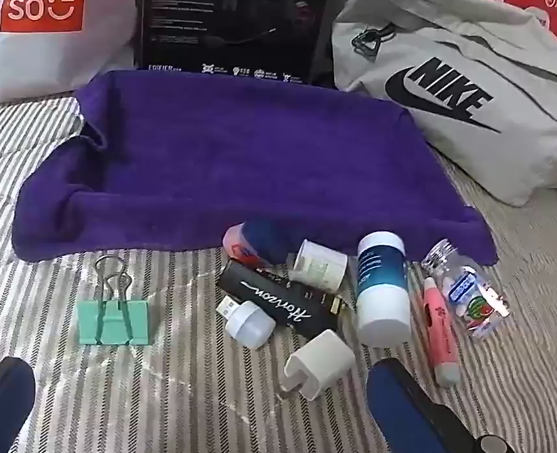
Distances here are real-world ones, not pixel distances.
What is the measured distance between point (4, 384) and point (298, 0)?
452 millimetres

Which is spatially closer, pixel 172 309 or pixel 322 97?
pixel 172 309

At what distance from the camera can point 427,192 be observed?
36.7cm

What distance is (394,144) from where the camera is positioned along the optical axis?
16.63 inches

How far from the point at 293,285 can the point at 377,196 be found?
142 millimetres

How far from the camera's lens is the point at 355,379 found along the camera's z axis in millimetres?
228

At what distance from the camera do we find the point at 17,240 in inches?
8.48

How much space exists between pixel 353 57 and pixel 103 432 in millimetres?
456

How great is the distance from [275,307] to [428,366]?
4.53 inches

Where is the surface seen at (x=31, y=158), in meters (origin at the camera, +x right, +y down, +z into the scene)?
(-0.217, -0.064, 0.302)

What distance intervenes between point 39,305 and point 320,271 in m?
0.180

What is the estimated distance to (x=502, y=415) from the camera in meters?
0.226

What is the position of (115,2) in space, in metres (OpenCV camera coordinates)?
(-0.155, -0.235, 0.337)

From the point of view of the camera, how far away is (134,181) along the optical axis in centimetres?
29.9

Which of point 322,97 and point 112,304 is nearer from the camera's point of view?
point 112,304

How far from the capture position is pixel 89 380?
0.615ft

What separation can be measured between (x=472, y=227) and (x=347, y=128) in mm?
183

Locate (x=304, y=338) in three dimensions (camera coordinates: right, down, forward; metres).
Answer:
(0.018, 0.069, 0.241)

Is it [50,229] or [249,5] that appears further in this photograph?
[249,5]

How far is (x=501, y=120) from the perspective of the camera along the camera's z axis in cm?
37.2

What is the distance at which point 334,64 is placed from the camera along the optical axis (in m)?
0.477

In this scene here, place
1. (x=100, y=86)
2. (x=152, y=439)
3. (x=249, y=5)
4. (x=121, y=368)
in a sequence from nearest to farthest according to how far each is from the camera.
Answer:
1. (x=152, y=439)
2. (x=121, y=368)
3. (x=100, y=86)
4. (x=249, y=5)

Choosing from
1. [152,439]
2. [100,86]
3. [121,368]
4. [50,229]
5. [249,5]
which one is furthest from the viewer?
[249,5]
